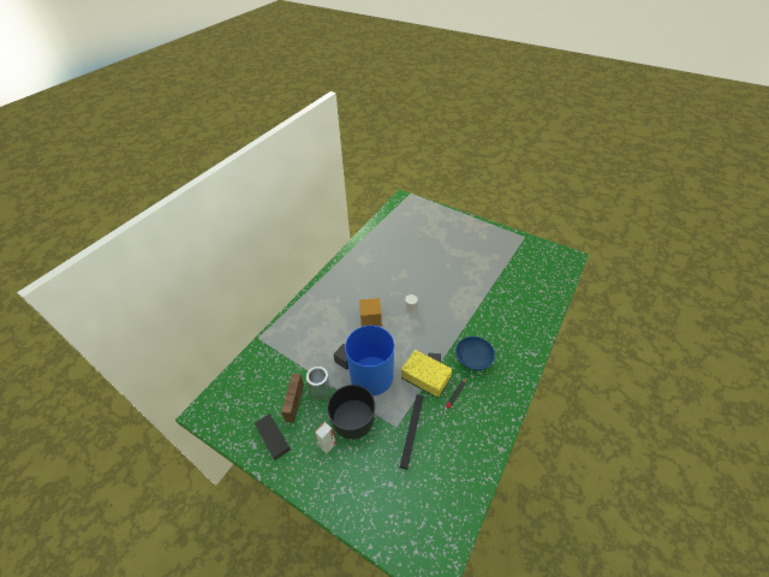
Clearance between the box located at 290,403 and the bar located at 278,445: 18 mm
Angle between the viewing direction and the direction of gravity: 42°
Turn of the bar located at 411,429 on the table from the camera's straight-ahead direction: 16°
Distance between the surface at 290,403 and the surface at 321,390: 66 mm
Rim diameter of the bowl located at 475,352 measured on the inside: 82 mm
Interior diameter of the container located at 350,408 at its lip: 89 mm
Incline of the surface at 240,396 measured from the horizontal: 0°
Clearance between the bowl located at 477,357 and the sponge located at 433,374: 33 mm
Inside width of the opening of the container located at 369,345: 95 mm
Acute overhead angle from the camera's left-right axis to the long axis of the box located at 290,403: 84°
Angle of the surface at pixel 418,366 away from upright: 90°
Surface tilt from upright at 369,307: 90°
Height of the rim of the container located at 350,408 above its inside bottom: 55 mm
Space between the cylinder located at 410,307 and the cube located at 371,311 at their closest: 63 mm
